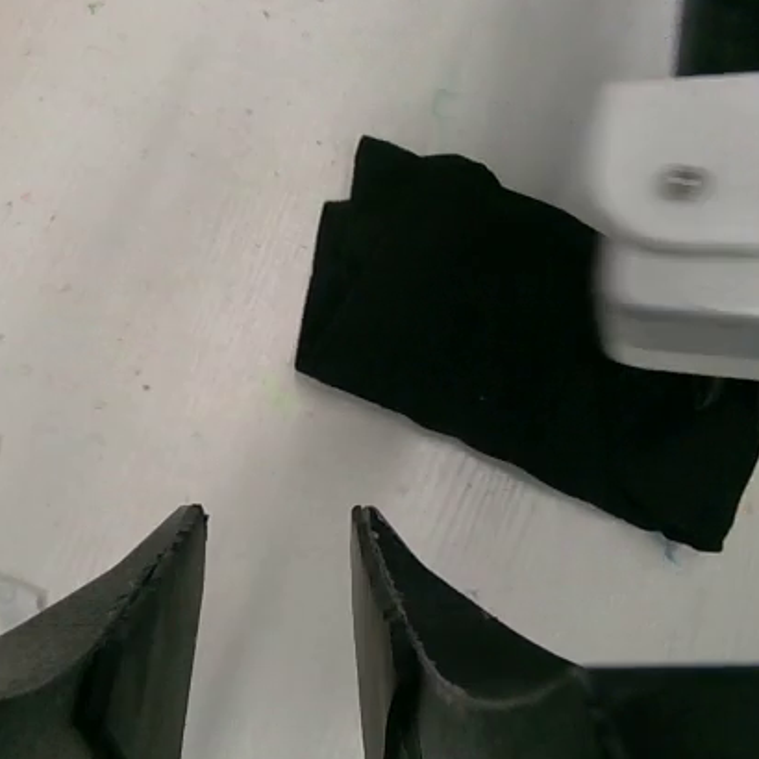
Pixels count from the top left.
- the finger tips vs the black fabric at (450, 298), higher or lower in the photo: lower
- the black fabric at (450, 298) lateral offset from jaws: right: 6 centimetres
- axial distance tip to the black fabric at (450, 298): 13 centimetres
